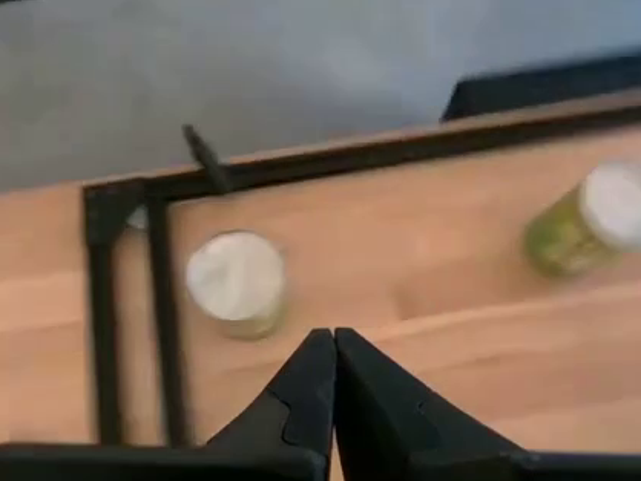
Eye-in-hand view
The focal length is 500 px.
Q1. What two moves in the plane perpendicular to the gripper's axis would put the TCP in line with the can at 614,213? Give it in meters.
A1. right by 0.223 meters, down by 0.030 meters

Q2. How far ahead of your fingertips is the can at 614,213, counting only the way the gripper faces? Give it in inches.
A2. 9.6 inches

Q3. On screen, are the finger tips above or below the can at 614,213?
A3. below

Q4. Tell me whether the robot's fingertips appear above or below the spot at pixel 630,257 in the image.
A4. below

